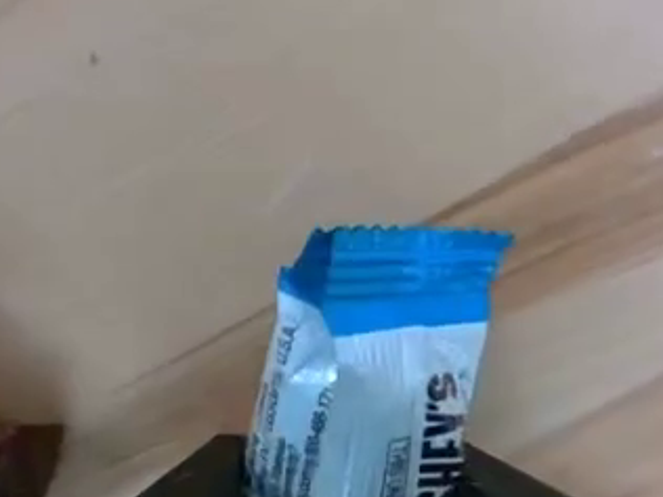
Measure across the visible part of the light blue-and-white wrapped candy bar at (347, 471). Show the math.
Physical size ≈ 2.8 cm
Edge pixels: (245, 449), (452, 494)
Apparent size = sqrt((452 - 245)^2 + (494 - 449)^2) = 212 px
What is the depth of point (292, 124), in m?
0.082
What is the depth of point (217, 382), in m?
0.099
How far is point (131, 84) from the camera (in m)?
0.078
